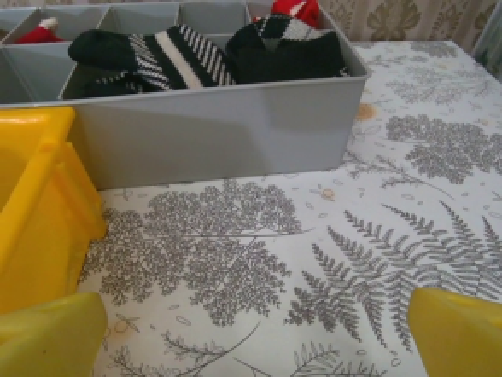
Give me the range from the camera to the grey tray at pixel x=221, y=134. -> 20.0 cm
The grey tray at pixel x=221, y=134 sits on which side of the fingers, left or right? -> left
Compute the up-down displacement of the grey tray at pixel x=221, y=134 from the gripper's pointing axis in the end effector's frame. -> 1.9 cm up
